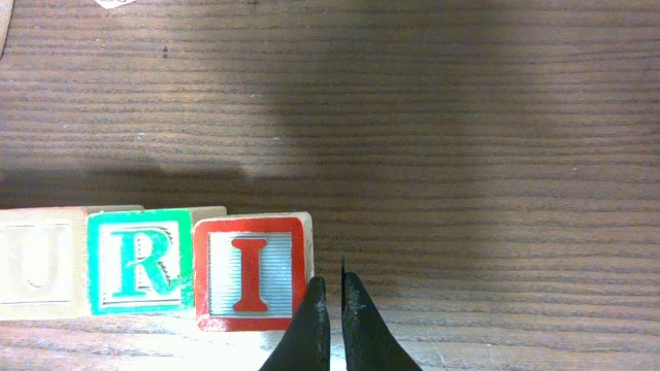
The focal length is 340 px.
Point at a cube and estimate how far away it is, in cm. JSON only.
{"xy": [253, 247], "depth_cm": 8.9}
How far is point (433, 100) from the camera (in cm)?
12.0
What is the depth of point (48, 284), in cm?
9.0
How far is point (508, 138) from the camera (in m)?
0.12
